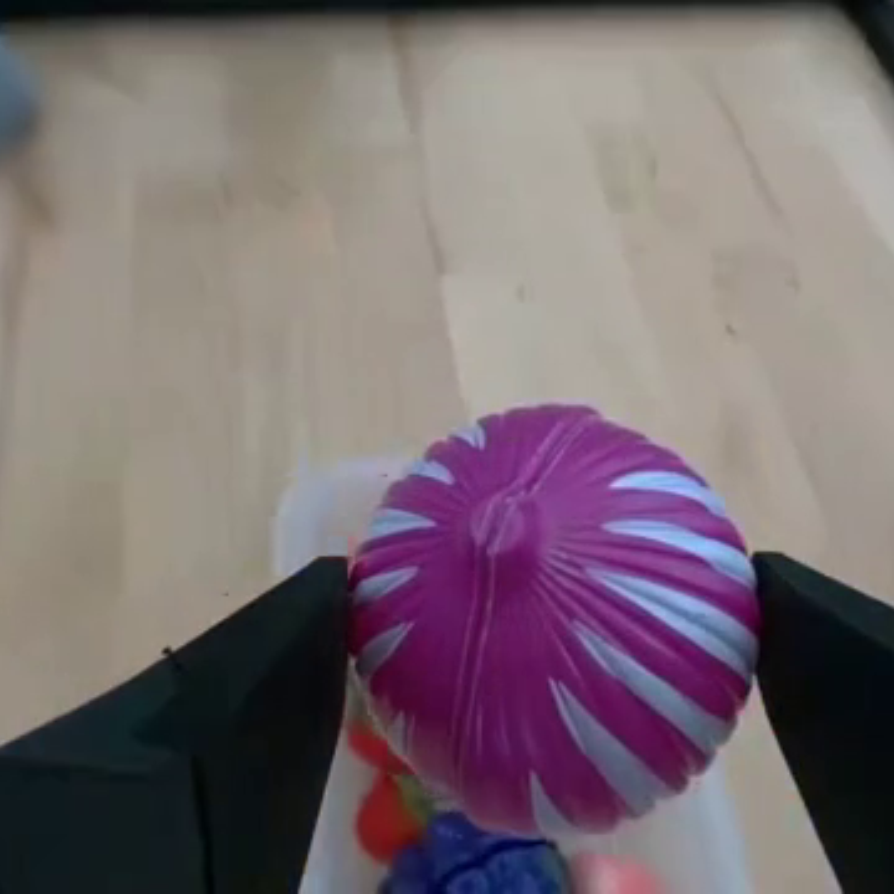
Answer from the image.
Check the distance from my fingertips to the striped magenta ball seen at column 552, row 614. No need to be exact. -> 0.02 meters
